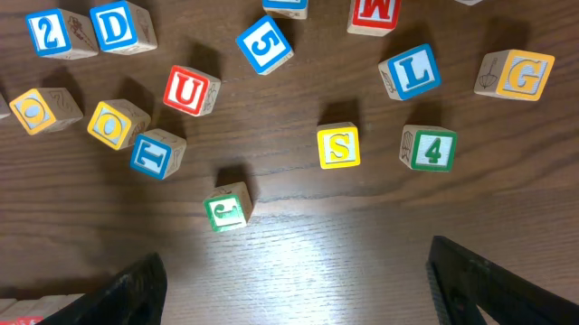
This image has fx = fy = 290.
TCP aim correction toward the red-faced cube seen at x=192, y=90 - 7.2 centimetres to the left; 2.8 centimetres up
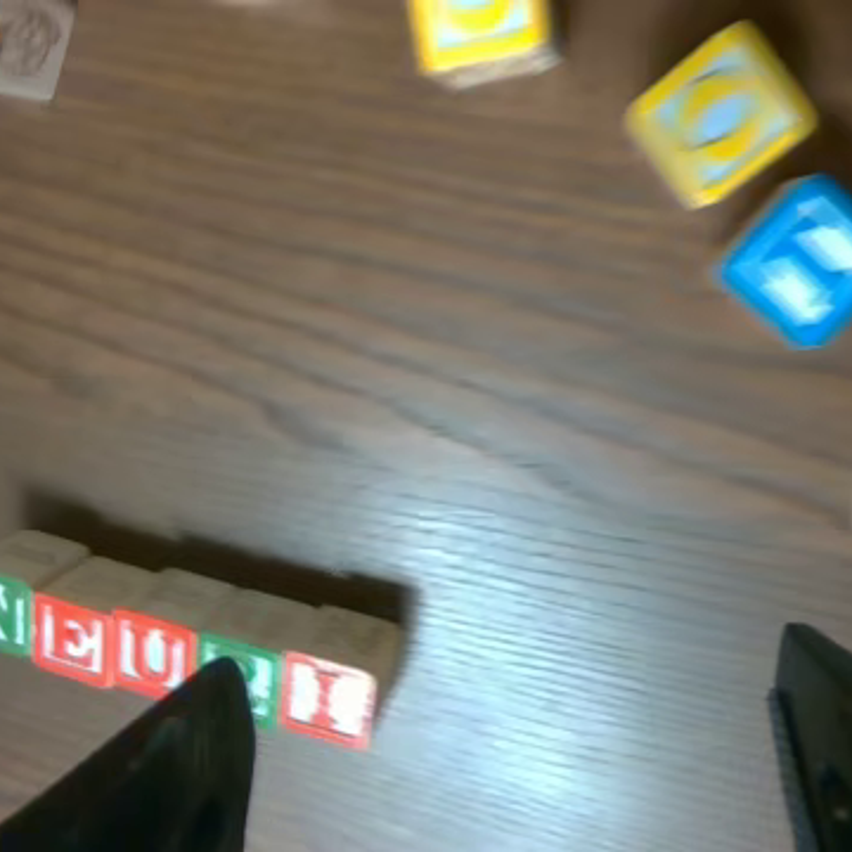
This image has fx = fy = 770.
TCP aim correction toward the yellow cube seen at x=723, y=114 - 5.4 centimetres to the right; 6.3 centimetres up
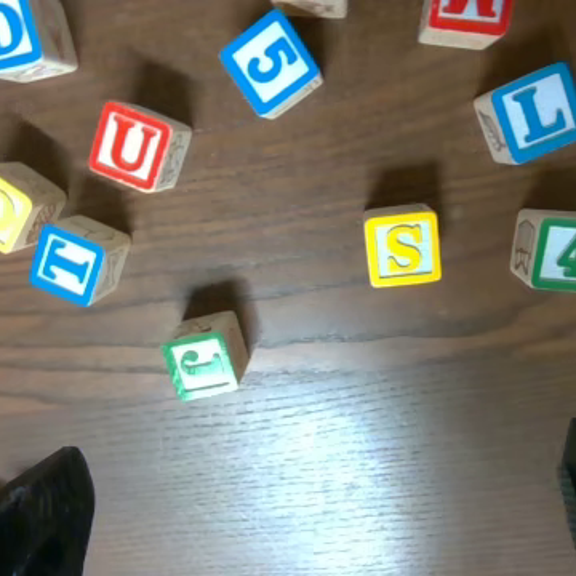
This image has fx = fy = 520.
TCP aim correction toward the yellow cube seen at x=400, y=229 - 3.7 centimetres to the right; 0.3 centimetres up
